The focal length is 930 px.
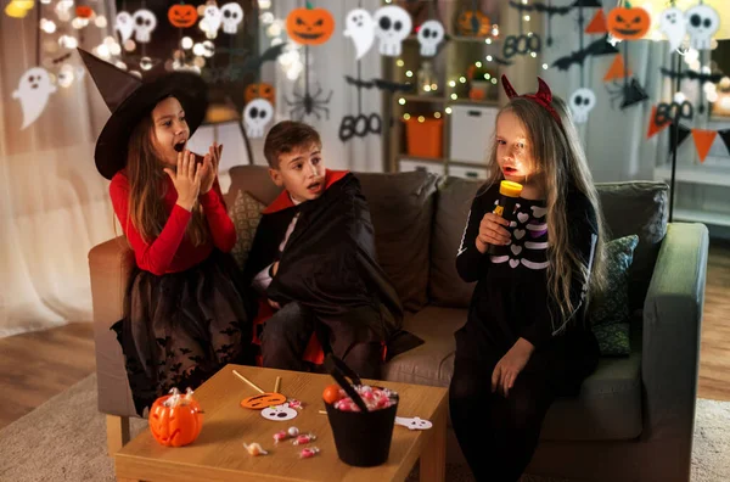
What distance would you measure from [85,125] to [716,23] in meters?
2.98

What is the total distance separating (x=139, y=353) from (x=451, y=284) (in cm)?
98

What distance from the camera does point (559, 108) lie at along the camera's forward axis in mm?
2453

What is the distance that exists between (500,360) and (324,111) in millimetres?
3242

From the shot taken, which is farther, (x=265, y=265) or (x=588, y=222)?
(x=265, y=265)

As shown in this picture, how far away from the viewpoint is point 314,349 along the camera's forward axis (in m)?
2.61

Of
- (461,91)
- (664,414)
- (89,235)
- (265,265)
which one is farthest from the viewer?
(461,91)

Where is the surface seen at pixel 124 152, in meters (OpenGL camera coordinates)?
(-0.69, 0.26, -2.68)

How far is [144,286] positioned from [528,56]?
10.4 ft

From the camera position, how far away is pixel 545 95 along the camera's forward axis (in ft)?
7.97

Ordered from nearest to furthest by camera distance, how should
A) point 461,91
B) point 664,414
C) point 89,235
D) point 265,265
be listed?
point 664,414, point 265,265, point 89,235, point 461,91

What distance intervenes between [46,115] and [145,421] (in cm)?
164

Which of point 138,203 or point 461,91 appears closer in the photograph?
point 138,203

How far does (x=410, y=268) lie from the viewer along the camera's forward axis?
116 inches

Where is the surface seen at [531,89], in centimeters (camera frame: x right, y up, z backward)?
(93, 85, -521)

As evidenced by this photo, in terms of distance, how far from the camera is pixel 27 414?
311 centimetres

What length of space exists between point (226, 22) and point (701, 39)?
92.8 inches

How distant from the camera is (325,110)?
5363mm

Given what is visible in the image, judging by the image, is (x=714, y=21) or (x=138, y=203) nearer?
(x=138, y=203)

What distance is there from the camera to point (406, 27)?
16.5ft

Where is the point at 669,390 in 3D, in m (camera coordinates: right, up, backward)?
(0.77, -0.37, -2.33)

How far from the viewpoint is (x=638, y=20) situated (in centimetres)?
442

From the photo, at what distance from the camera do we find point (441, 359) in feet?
8.32
